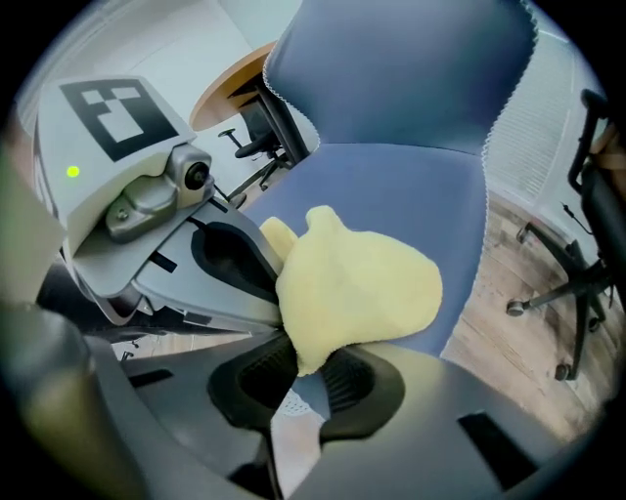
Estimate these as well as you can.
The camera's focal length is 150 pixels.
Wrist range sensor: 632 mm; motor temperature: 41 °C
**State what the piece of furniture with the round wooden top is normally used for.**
It is a table, normally used for putting things on while working or eating.

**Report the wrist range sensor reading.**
The wrist range sensor reads 632 mm.

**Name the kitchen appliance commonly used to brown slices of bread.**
A toaster

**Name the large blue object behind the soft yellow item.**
It is a chair.

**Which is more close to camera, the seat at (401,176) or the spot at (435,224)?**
the spot at (435,224)

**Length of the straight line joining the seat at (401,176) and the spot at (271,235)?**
about 18.9 cm

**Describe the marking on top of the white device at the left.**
It is a black square with a blocky white pattern inside, like a fiducial marker.

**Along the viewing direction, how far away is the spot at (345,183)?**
about 21.0 cm

